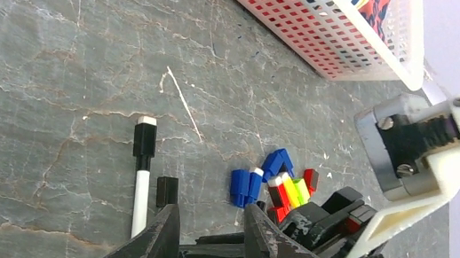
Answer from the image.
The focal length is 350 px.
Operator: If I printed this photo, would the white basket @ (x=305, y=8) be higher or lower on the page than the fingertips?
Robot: higher
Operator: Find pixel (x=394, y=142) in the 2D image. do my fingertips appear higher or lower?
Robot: lower
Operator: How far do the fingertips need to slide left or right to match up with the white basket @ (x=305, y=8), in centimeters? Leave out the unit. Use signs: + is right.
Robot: +8.5
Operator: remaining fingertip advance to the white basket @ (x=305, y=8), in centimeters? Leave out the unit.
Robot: 23.2
